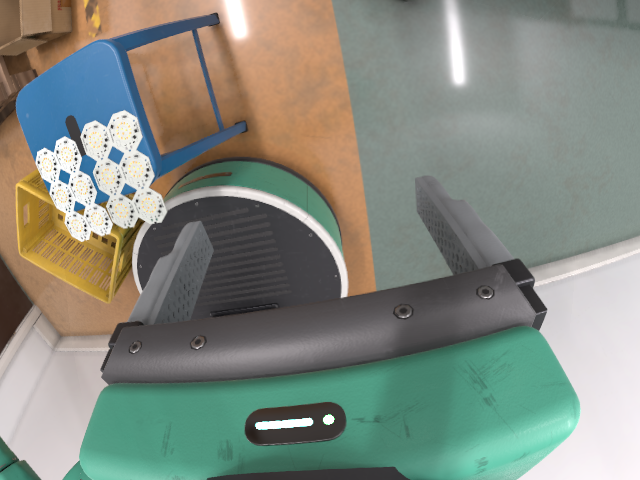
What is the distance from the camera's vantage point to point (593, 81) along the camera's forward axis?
0.733 meters

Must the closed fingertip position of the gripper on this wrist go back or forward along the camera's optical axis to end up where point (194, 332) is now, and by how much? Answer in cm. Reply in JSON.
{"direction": "back", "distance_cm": 8.6}

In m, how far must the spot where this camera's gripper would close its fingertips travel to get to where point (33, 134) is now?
0.539

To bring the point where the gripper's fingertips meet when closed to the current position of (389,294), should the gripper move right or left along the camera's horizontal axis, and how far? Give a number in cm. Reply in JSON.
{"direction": "right", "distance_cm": 2.3}

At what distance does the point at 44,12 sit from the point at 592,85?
1.654 m

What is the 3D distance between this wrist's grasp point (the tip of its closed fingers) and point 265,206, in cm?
52.3

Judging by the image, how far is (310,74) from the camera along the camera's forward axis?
2.508 ft

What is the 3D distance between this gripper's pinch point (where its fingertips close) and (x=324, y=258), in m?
0.591

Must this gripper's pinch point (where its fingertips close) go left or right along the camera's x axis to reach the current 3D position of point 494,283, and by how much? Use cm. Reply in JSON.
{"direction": "right", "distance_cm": 4.9}

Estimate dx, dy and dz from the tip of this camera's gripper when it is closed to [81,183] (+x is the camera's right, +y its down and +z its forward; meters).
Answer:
(-0.386, -0.080, 0.264)

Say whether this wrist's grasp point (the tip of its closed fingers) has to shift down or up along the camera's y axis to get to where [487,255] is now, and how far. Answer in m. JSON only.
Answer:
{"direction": "down", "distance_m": 0.018}

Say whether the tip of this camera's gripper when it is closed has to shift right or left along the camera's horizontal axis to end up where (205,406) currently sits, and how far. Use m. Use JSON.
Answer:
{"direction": "left", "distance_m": 0.018}

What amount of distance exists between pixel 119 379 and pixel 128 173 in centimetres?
45.3

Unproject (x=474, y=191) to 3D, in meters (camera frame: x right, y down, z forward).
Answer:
(0.501, -0.157, 0.965)

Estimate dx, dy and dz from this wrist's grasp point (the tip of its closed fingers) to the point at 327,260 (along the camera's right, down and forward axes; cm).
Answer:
(2.3, 6.1, 59.1)

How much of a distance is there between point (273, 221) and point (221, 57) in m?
0.461

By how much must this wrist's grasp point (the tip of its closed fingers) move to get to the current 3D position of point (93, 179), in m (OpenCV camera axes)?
(-0.358, -0.084, 0.264)

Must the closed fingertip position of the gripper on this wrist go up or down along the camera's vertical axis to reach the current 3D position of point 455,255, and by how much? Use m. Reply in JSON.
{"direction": "down", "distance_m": 0.019}

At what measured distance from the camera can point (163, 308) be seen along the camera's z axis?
4.36 inches

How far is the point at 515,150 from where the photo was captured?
2.904ft
